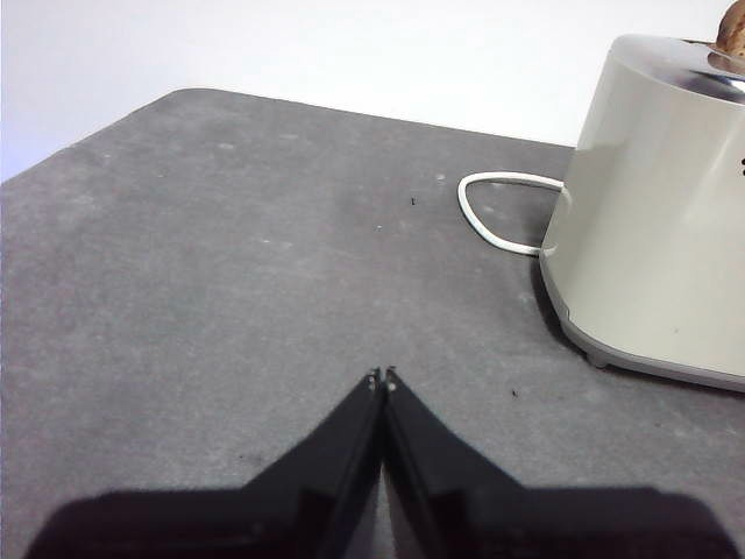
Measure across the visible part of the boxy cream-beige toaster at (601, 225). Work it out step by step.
Physical size ~ 18.5 cm
Opposite edges: (601, 73), (601, 367)
Apparent size = 367 - 73 = 294 px
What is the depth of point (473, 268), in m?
0.422
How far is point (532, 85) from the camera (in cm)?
72.0
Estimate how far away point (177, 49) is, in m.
0.707
